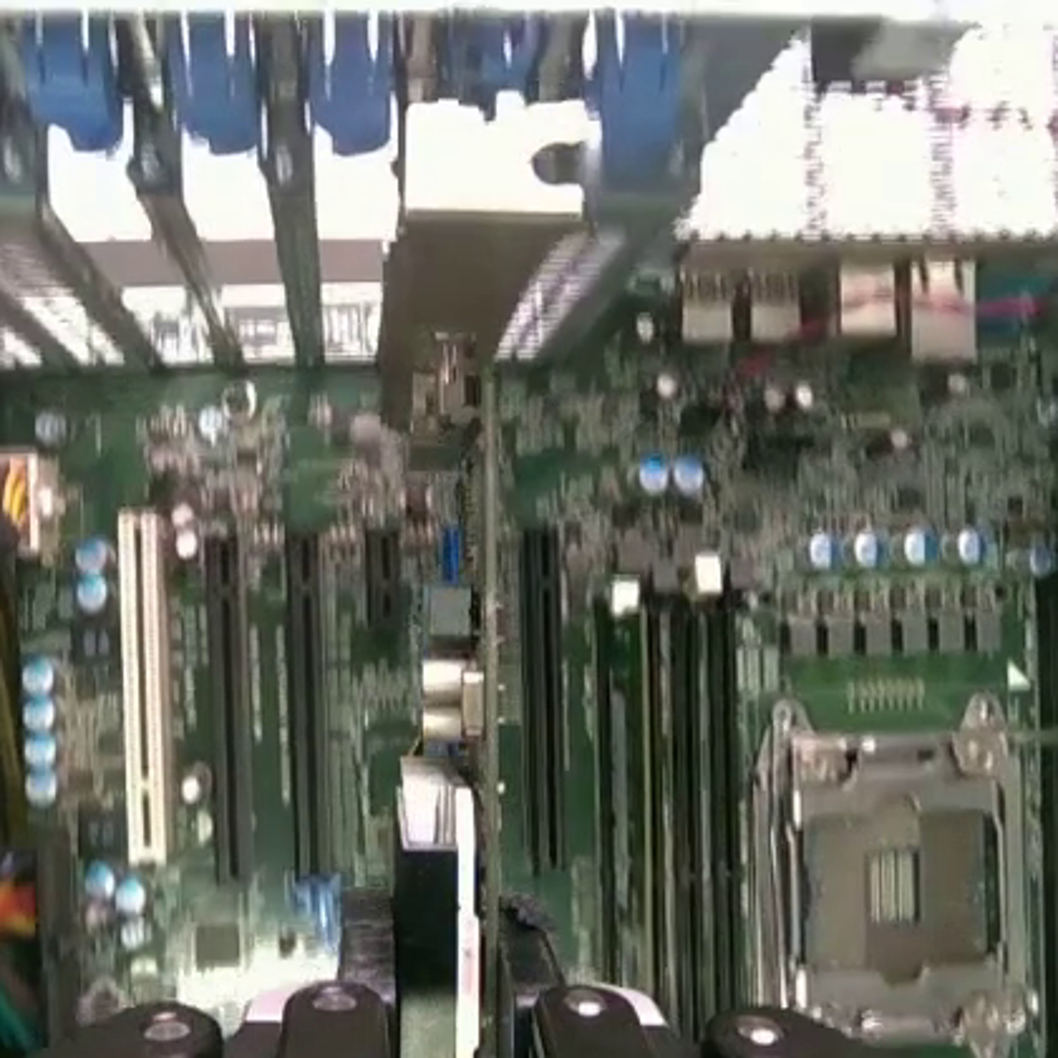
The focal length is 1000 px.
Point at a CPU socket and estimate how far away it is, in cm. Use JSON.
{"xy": [898, 830], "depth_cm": 27.0}
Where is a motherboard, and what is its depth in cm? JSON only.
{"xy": [736, 656], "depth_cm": 26.9}
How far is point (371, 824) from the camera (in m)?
0.264
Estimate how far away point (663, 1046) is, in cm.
10.4
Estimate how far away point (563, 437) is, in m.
0.267
